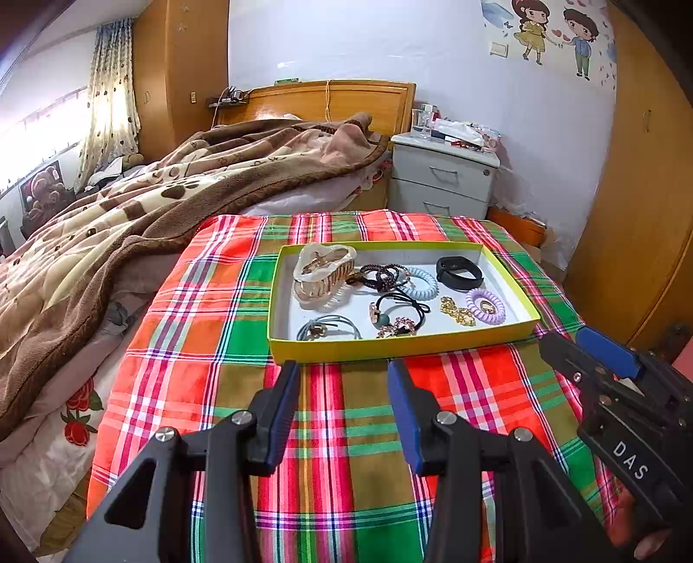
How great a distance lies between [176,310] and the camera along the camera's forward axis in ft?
0.897

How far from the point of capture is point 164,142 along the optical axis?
141.0cm

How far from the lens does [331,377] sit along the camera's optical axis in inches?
8.72

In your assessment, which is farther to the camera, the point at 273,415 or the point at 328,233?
the point at 328,233

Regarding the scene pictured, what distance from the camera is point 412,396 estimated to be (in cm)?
9.1

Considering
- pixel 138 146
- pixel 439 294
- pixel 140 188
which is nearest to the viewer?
pixel 439 294

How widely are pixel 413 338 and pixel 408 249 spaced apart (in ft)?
0.516

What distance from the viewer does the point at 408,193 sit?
0.951m

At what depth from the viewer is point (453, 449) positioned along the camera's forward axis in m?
0.063

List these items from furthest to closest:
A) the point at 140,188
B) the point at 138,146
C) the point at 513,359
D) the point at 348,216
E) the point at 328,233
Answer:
the point at 138,146, the point at 140,188, the point at 348,216, the point at 328,233, the point at 513,359

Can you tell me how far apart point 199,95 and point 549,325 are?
227.4cm

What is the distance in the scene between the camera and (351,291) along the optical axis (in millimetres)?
303

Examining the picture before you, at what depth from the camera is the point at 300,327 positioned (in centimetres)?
26.1

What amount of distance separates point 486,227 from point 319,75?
1487 millimetres

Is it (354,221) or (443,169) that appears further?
(443,169)

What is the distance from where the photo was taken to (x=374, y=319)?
258 millimetres

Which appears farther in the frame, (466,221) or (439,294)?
(466,221)

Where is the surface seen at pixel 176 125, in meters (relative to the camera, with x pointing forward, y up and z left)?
(1.306, 1.211, 1.173)

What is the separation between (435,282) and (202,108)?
2106mm

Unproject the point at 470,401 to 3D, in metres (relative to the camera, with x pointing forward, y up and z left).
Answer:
(0.204, -0.092, -0.112)

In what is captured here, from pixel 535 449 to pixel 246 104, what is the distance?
2.092 meters

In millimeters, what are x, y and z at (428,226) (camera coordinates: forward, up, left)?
(420, 119, -143)

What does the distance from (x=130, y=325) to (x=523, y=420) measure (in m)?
0.586
